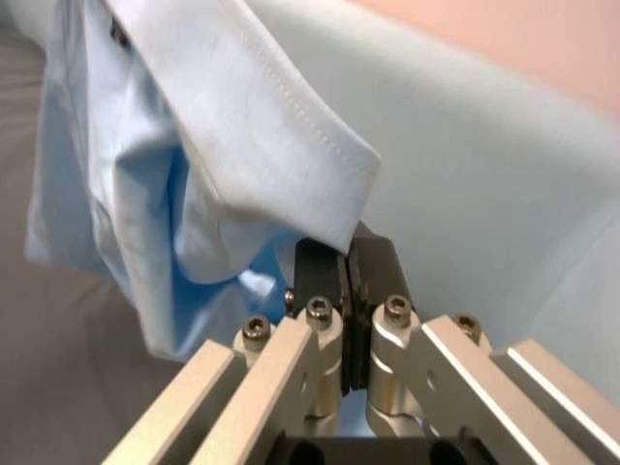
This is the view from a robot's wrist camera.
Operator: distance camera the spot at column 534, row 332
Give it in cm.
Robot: 50cm
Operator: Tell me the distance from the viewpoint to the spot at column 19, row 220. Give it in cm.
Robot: 58cm
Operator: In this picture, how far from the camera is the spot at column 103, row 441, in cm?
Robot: 42cm
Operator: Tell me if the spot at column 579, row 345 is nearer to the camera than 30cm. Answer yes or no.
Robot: No
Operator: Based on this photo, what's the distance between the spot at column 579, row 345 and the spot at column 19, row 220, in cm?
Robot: 92cm
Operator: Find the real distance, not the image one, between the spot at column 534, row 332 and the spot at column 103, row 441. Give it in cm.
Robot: 66cm
